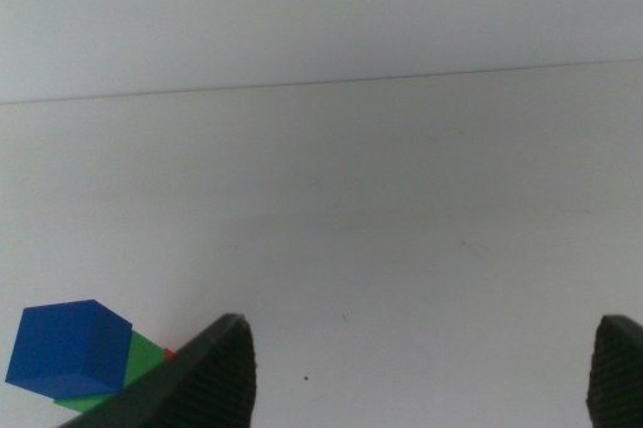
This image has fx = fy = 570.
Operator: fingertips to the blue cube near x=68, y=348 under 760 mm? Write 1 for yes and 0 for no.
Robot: 1
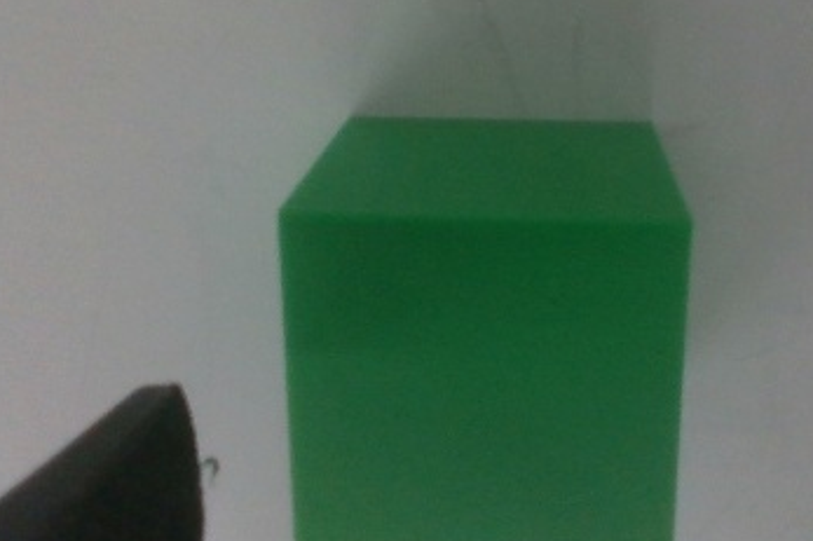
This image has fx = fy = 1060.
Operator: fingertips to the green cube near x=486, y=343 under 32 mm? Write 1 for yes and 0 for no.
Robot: 1
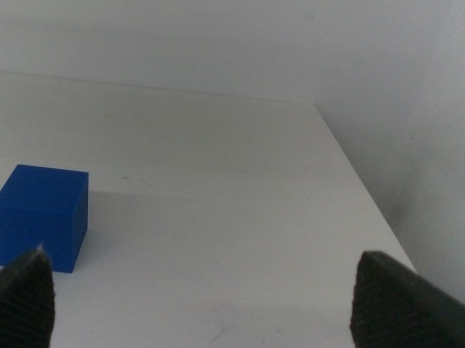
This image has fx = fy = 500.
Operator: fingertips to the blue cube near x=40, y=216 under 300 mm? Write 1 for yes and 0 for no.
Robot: 1
